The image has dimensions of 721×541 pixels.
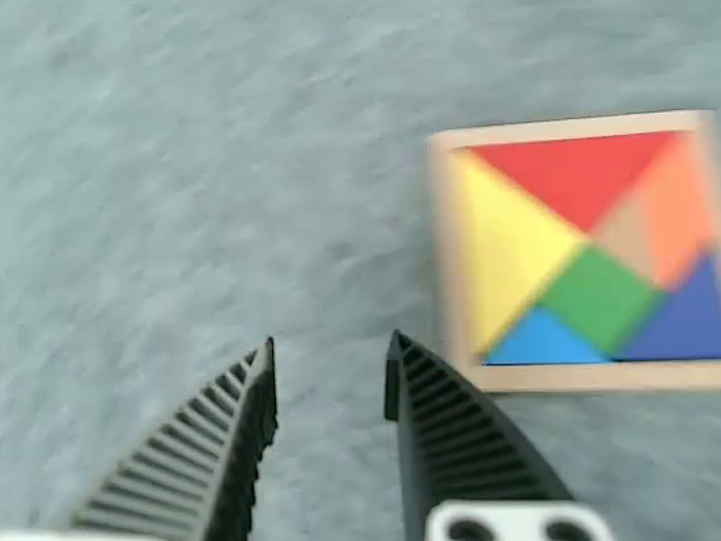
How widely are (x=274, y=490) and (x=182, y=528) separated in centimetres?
18.1

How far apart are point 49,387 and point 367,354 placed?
150 mm

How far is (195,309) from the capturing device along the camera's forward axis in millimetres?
274

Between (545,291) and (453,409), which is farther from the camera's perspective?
(545,291)

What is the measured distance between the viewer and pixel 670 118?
0.265 m

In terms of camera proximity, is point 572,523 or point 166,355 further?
point 166,355

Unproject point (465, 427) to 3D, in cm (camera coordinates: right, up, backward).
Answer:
(1.7, -2.6, -9.9)

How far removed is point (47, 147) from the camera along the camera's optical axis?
30.9cm

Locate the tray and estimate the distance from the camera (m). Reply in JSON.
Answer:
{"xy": [441, 256], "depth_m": 0.268}

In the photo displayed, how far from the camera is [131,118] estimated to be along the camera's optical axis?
12.11 inches

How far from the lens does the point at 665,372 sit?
0.241 m

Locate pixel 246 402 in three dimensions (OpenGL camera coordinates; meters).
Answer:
(-0.020, -0.024, -0.105)

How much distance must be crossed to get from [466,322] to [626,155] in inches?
4.00

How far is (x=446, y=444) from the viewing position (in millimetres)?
95

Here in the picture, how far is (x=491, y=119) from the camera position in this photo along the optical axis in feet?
0.920

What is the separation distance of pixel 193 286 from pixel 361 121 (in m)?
0.115

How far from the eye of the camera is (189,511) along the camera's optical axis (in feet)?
0.265

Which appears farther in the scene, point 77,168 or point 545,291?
point 77,168
